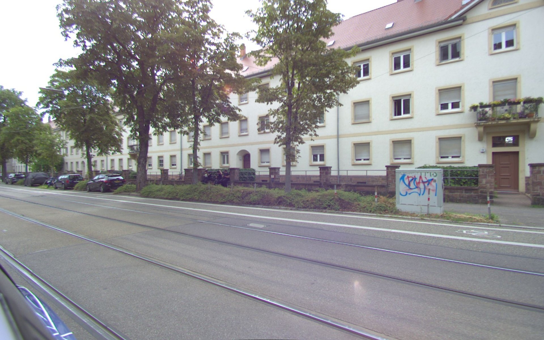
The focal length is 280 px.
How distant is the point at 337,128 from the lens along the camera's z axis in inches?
857

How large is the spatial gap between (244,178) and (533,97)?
17.9 meters

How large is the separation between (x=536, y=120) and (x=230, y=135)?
74.6 ft

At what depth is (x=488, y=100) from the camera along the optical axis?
16.2 metres

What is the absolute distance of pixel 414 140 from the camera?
18.5 m

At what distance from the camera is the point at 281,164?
24977mm

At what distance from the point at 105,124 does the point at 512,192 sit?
29.5 m

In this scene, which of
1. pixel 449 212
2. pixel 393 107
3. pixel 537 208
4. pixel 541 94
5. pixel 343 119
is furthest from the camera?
pixel 343 119

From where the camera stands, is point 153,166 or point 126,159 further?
point 126,159

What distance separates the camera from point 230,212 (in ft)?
34.9

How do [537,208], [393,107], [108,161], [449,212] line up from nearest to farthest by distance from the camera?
[449,212], [537,208], [393,107], [108,161]

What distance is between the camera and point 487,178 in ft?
37.7

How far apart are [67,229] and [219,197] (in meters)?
7.14

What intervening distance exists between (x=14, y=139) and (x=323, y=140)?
41232 millimetres

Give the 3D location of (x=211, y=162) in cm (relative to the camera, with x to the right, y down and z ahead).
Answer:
(-608, -71, 3056)

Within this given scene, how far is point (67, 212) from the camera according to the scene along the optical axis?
11.1 m

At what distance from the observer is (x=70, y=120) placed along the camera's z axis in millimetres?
24998

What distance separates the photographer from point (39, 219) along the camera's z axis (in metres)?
9.49

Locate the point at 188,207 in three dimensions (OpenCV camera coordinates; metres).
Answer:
(-3.54, 1.66, 12.62)

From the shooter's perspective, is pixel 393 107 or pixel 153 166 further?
pixel 153 166

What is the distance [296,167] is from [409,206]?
47.7 feet

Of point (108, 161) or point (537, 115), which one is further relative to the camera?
point (108, 161)

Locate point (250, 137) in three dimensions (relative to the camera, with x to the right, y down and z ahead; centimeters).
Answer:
(-171, -293, 2724)
